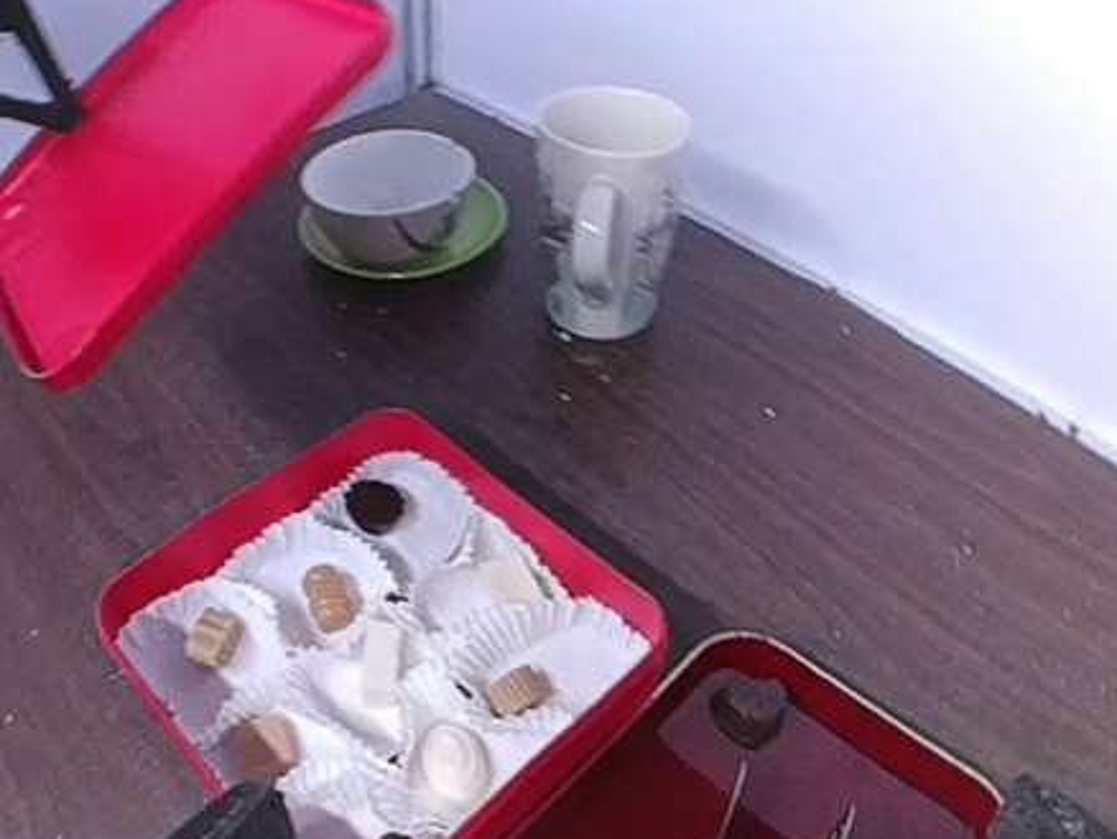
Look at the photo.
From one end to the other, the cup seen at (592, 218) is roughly 15.8 cm.
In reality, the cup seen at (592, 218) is 7.8 cm wide.
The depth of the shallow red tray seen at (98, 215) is 31.1 cm.
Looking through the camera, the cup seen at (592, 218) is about 44.6 cm away.
